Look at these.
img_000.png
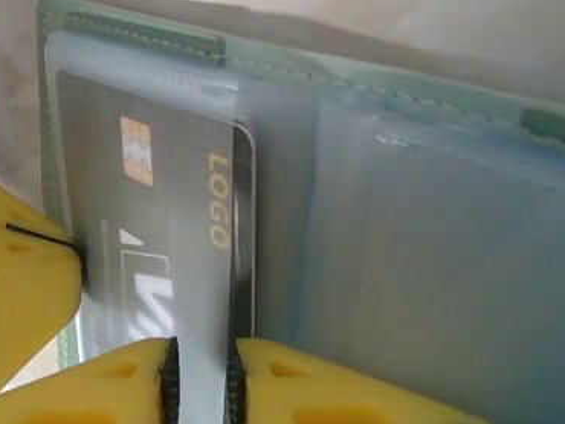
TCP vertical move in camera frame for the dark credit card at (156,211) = up
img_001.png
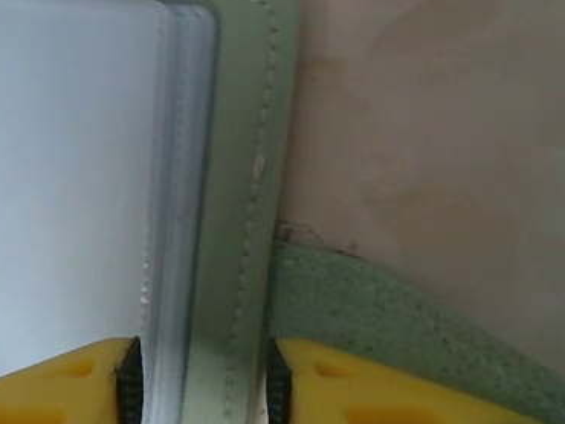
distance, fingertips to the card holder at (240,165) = 32 mm
